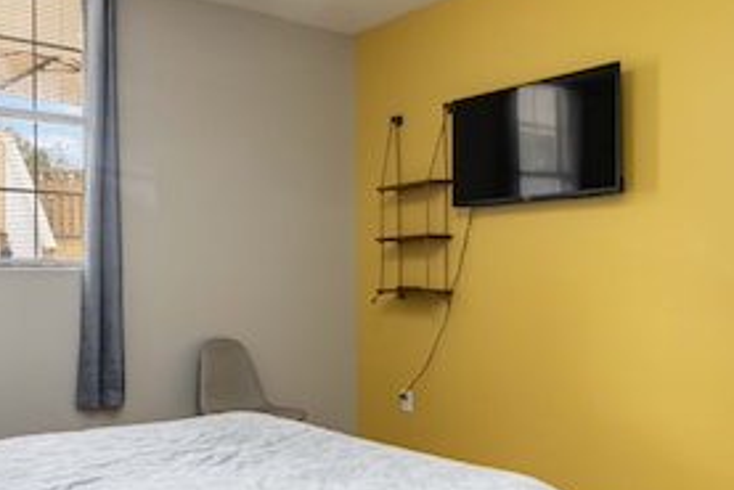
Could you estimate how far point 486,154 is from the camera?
167 inches

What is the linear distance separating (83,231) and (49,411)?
95cm

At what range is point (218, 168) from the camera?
448cm

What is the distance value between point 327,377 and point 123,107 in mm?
2087

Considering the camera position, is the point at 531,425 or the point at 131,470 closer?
the point at 131,470

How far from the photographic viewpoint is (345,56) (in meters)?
5.21

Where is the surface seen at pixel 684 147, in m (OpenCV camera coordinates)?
(1.36, -0.41, 3.59)

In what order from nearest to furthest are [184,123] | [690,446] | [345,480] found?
[345,480] → [690,446] → [184,123]

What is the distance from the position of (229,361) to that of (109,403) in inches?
28.6

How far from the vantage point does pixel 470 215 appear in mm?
4432

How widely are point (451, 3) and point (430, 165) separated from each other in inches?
35.5

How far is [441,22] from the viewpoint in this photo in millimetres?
4655

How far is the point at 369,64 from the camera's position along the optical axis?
16.8ft

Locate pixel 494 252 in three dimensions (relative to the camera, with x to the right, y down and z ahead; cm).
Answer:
(67, 6, 429)

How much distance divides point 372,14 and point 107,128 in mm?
1823

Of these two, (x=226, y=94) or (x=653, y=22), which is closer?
(x=653, y=22)

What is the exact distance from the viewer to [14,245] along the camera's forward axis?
373 cm

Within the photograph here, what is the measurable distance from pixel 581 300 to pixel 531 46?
1.33m

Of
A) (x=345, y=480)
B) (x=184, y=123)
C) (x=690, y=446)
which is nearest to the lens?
(x=345, y=480)

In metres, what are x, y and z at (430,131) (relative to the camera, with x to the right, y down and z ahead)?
(0.35, -0.65, 4.69)

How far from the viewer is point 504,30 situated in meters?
4.31

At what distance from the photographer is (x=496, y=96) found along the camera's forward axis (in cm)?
417

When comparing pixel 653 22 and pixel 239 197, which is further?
pixel 239 197
